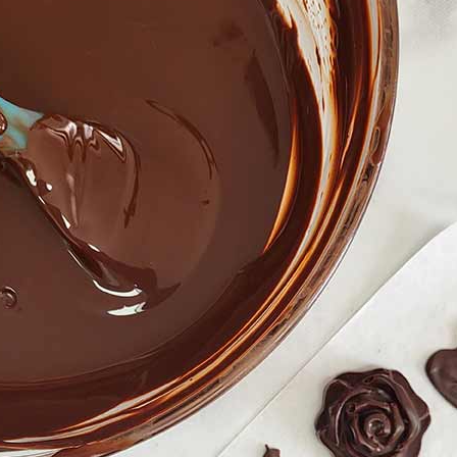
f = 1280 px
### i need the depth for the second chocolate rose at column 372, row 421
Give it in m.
0.396 m

